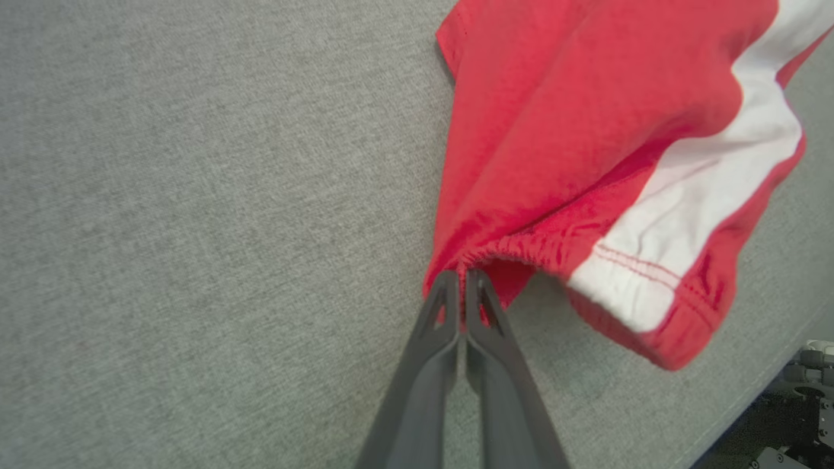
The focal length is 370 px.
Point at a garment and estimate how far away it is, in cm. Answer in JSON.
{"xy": [624, 139], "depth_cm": 10.0}
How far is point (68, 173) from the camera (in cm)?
11.9
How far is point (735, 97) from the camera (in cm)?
10.6
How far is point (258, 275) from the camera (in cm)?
12.0
